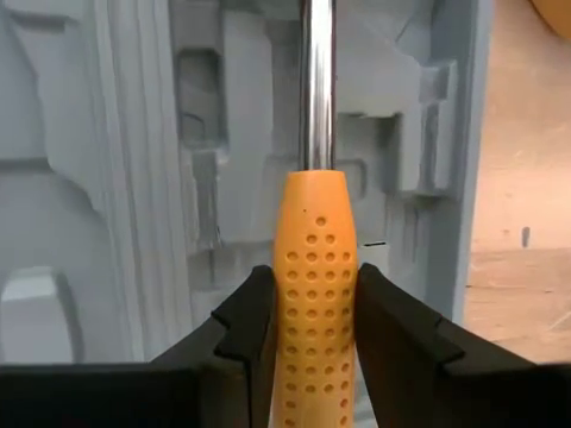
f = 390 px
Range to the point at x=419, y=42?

6.1 in.

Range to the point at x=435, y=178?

6.1 in.

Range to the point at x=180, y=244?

5.4 in.

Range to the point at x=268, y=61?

5.0 in.

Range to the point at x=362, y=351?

3.5 in.

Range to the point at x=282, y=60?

5.3 in.

